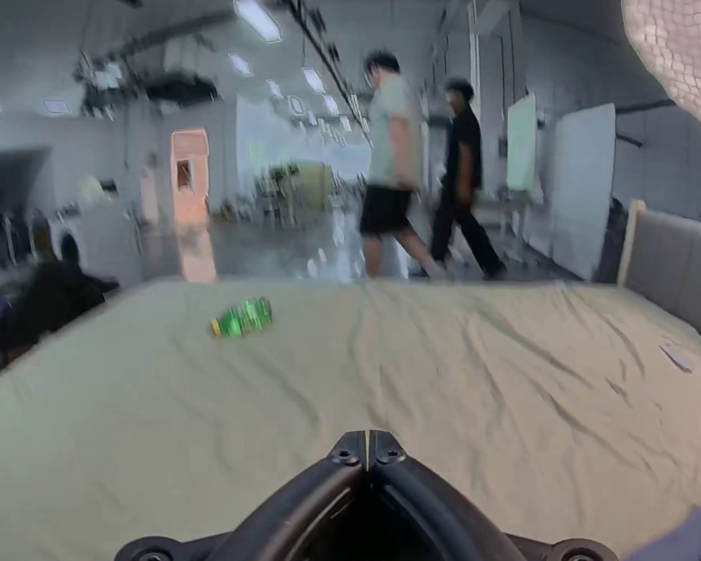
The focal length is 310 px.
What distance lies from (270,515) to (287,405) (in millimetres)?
445

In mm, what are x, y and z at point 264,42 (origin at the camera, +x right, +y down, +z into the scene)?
(-1954, -5315, 5518)

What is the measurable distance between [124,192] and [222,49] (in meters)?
3.91

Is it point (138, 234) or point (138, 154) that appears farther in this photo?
point (138, 154)

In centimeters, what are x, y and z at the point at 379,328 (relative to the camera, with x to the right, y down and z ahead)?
(6.8, 11.6, 73.6)

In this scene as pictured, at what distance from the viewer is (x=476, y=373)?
545mm

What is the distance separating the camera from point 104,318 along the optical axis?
786 millimetres

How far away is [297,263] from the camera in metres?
3.35

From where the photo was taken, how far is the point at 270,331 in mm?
730

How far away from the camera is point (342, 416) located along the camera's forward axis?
0.45m

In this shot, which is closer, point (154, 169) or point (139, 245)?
point (139, 245)

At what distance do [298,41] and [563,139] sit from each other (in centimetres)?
587.7

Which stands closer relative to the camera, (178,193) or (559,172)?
(559,172)

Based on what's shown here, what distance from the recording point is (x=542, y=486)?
29.0 cm

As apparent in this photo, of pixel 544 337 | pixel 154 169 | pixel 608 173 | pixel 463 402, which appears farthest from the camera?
pixel 154 169

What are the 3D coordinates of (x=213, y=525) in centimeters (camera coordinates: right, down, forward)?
(-15.7, 26.8, 25.4)

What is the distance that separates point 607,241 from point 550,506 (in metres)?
2.94

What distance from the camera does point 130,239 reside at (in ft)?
7.21

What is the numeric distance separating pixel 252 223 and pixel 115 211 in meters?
4.05

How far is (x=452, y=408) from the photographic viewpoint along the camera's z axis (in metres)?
0.46

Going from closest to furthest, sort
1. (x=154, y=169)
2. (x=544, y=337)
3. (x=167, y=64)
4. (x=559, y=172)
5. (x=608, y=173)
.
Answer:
(x=544, y=337) → (x=608, y=173) → (x=559, y=172) → (x=167, y=64) → (x=154, y=169)

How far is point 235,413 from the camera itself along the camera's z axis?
0.44m

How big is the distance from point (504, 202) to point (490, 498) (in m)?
3.38
